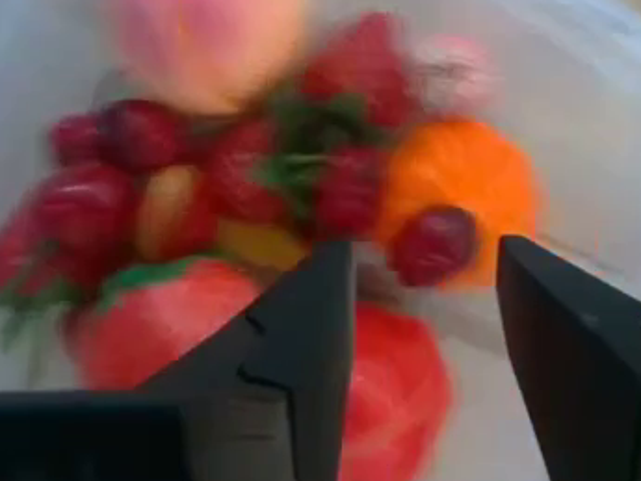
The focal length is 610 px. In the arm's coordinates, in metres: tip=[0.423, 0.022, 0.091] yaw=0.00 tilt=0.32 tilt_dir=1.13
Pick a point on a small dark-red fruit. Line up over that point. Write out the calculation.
Small dark-red fruit: at (431, 244)
Where the gripper would land: (392, 209)
Offset right in the picture ≈ 0.011 m
Offset up in the picture ≈ -0.010 m
Picture right, in the arm's axes = (cos(yaw), sin(yaw)) = (cos(0.00), sin(0.00)) = (1.000, 0.000)
Picture up, in the arm's axes = (-sin(yaw), cos(yaw)) = (0.000, 1.000)
Move = offset right × picture right + offset up × picture up = 0.011 × (1.000, 0.000) + (-0.010) × (0.000, 1.000) = (0.011, -0.010) m
Goal = tip + move = (0.423, 0.022) + (0.011, -0.010) = (0.434, 0.012) m
Length of the move = √(0.011² + (-0.010)²) = 0.015 m
Already lined up (within 0.02 m)? 0.015 < 0.02, so yes
